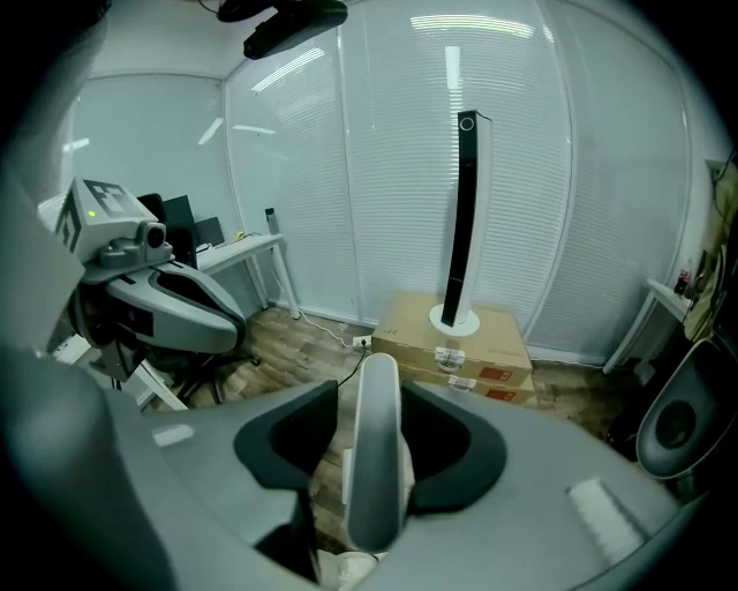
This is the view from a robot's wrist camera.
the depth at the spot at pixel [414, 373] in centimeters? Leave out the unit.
76.6
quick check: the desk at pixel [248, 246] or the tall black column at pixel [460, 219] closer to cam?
tall black column
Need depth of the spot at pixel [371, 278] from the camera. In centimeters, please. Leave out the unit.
115.4
